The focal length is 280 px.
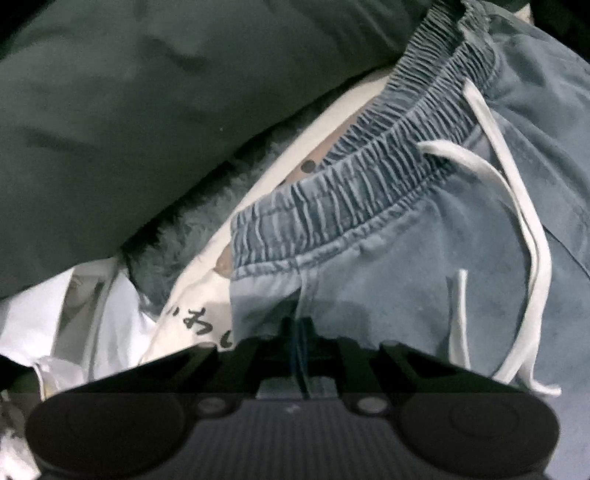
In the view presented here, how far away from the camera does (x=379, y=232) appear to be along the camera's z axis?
0.465 ft

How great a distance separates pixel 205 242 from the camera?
21.1cm

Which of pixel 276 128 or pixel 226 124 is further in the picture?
pixel 276 128

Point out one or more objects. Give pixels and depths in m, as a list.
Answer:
- white drawstring [516,206]: 0.122 m
- blue denim trousers [387,280]: 0.142 m
- dark green garment [147,110]: 0.117 m
- elastic waistband [354,192]: 0.135 m

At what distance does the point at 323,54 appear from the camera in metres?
0.146

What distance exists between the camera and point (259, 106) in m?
0.161

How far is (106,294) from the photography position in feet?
0.681

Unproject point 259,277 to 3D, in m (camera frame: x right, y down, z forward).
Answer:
(-0.016, 0.011, 0.138)

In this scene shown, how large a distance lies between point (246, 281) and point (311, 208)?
50mm

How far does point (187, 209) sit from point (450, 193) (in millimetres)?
197

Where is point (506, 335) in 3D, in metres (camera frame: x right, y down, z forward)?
(0.131, 0.048, 0.124)

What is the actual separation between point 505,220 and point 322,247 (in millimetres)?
119

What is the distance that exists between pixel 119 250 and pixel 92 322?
0.073 metres

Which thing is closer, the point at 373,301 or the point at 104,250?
the point at 373,301

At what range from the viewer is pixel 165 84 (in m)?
0.112

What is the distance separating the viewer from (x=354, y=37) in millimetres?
141

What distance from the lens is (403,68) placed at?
15.9 cm

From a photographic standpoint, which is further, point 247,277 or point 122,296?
point 122,296
